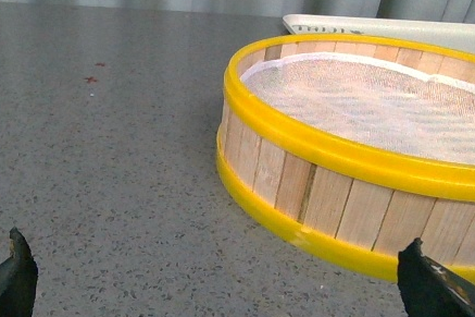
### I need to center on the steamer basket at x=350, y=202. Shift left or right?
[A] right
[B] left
[A]

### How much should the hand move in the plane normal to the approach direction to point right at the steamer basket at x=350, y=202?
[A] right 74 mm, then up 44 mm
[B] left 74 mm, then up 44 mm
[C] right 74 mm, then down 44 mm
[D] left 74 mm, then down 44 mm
[C]

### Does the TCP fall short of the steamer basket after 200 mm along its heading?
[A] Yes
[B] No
[B]

